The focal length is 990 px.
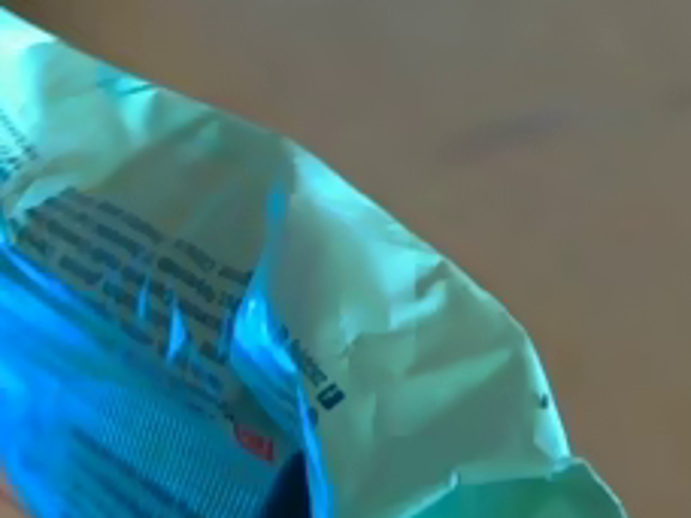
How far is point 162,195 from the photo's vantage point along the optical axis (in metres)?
0.11

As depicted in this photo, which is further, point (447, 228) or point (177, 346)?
point (447, 228)

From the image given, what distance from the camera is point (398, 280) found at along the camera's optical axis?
0.09 metres

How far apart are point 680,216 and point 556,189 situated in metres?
0.03

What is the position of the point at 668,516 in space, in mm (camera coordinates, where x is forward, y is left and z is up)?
(345, -112, -88)

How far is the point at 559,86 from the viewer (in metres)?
0.23

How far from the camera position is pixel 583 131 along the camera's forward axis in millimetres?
242

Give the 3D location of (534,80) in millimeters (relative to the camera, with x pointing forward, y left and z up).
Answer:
(235, -46, 44)

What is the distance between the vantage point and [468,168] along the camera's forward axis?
0.26 meters

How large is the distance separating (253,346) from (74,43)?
19.2 centimetres

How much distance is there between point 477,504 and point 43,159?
0.07 m

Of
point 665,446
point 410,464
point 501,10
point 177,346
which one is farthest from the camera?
point 665,446

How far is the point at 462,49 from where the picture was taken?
0.768ft

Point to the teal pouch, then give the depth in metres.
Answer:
(192,340), 0.101 metres

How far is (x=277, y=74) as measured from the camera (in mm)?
252

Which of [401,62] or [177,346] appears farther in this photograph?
[401,62]

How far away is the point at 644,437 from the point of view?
0.32 meters

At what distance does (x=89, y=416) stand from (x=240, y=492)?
0.077ft
